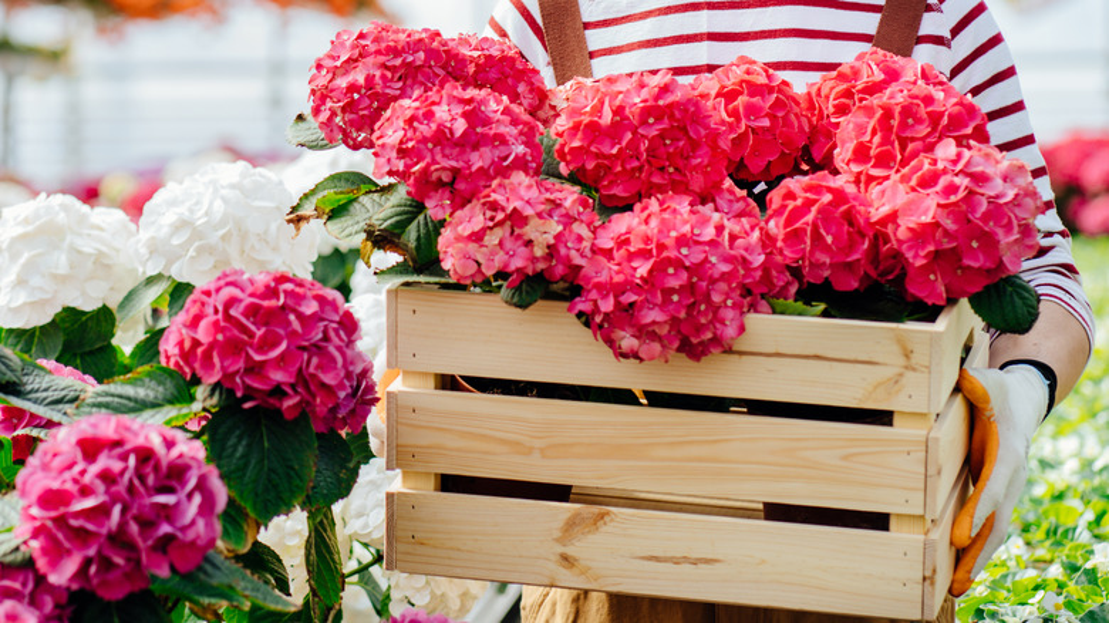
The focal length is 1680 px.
The distance of the wooden slat at pixel <734, 373> from the hydrangea leaf at pixel <144, 397> is about 41 centimeters.
Of the wooden slat at pixel <734, 373> and the white hydrangea bloom at pixel <222, 226>, the one with the larger depth is the white hydrangea bloom.
The vector from the red hydrangea flower at pixel <676, 280> to the work glove at pixel <995, 461> has a length of 31 centimeters.
